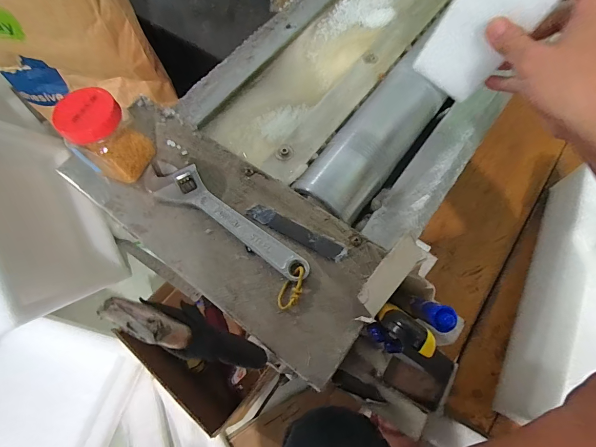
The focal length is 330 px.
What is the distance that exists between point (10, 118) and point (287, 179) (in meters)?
1.154

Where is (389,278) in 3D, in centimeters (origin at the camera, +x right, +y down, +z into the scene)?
(7.1, 4.2, 25.5)

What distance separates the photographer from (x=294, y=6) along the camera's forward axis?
50.7 centimetres

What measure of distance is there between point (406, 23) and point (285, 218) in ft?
1.113

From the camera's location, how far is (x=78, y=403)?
0.926 m

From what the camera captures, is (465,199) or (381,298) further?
(465,199)

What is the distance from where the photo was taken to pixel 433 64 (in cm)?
36.0

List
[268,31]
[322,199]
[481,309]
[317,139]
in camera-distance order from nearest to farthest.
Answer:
[322,199], [317,139], [268,31], [481,309]

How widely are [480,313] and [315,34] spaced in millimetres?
524

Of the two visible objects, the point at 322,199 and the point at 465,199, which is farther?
the point at 465,199

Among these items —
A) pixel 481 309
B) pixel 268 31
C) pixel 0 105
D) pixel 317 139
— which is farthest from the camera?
pixel 0 105

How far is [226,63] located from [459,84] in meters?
0.304

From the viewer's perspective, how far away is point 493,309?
558 millimetres

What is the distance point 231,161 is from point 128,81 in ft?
1.945

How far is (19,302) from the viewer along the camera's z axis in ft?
1.952

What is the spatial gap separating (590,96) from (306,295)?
261 mm

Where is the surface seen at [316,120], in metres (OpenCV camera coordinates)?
(0.022, -0.121, 0.386)

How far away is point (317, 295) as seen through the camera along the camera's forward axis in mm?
283

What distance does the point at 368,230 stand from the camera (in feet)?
1.176

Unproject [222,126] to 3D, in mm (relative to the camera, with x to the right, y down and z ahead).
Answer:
(-99, -127, 431)

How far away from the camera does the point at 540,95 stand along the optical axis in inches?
10.34

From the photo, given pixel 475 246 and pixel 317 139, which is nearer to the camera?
pixel 317 139

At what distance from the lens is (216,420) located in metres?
0.680
